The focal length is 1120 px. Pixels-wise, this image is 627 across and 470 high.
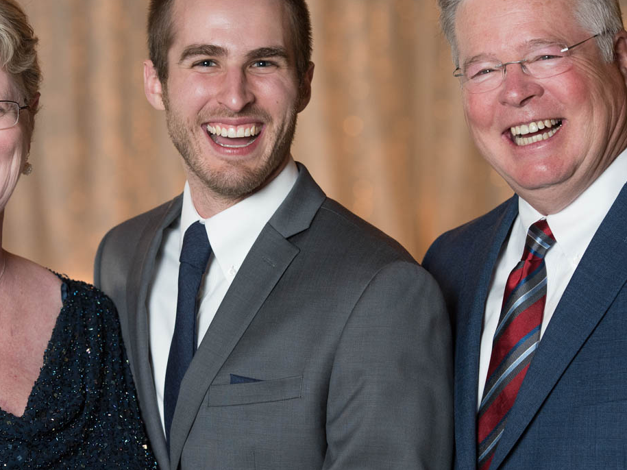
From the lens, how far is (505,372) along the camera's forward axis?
2.07 meters

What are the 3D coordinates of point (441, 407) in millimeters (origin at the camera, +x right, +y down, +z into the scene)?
(236, 318, 2066)

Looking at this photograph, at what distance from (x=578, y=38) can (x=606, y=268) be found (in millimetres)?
457

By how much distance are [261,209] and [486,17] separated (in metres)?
0.59

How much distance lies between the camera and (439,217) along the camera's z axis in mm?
8485

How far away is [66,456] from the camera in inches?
80.9

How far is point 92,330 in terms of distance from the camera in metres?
2.28

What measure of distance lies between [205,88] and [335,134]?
616cm

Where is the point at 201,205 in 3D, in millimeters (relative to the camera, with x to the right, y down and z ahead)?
(-238, -63, 2360)

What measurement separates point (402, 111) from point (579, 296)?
21.7 feet

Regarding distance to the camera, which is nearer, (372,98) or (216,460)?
(216,460)

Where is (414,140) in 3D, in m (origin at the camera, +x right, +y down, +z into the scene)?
(0.76, -0.72, 8.56)

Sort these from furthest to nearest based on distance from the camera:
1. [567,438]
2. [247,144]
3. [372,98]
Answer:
[372,98] → [247,144] → [567,438]

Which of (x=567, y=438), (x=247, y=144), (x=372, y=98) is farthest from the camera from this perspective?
(x=372, y=98)

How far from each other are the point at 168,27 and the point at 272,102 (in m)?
0.28

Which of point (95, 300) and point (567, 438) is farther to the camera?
point (95, 300)

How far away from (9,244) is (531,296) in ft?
22.3

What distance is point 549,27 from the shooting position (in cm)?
211

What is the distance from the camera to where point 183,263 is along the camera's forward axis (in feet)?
7.62

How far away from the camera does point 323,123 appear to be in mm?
8378

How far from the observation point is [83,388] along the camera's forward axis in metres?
2.15

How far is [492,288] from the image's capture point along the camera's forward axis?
2.26 metres
